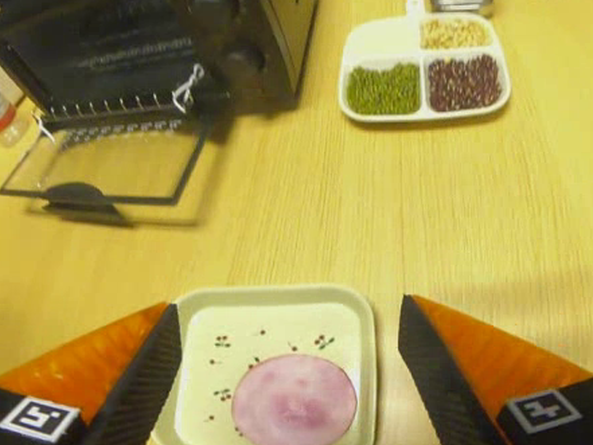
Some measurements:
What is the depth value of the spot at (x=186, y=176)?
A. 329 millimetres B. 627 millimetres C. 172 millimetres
A
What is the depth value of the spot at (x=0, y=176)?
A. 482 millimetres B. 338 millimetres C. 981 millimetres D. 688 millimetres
A
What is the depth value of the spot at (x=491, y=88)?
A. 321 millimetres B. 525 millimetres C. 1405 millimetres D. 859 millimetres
A
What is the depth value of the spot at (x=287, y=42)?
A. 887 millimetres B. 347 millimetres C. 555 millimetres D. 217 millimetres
B
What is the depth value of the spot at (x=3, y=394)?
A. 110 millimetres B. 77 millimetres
B
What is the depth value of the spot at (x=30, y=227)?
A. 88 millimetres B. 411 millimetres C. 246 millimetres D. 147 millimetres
B
